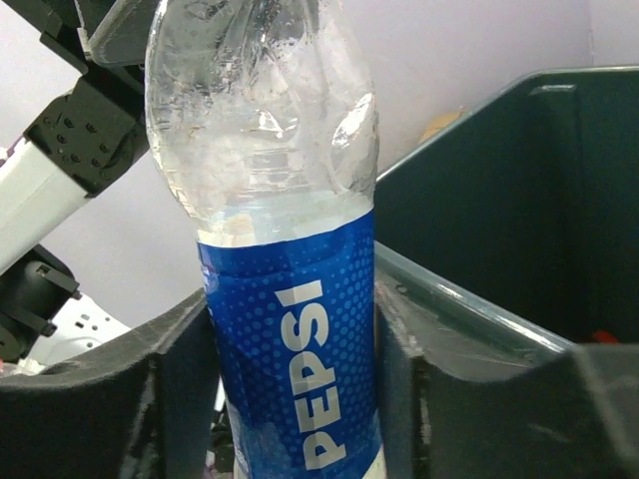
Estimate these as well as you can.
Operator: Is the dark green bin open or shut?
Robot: Open at the top
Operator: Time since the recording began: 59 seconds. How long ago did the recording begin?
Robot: The recording began 59 seconds ago.
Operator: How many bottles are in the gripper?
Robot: There is one bottle in the gripper.
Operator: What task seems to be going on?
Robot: A robot gripper is holding a plastic bottle next to a dark bin.
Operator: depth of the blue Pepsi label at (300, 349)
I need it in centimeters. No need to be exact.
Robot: 11 cm
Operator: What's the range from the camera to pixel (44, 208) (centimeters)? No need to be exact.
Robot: 31 cm
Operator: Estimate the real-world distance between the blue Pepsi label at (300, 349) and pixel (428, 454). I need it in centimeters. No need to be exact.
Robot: 4 cm
